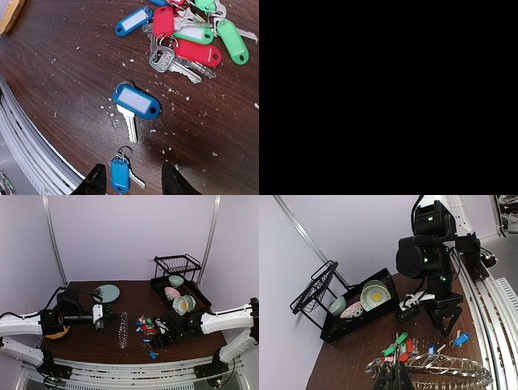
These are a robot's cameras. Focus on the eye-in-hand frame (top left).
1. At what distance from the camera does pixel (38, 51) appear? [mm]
206 millimetres.
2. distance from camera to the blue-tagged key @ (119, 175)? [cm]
13.9 centimetres.
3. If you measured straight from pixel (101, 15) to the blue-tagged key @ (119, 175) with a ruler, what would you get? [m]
0.201 metres.
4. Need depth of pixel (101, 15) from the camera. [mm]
159 millimetres.
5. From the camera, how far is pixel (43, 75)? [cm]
19.5 centimetres.
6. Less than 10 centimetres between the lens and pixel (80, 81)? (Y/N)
N.
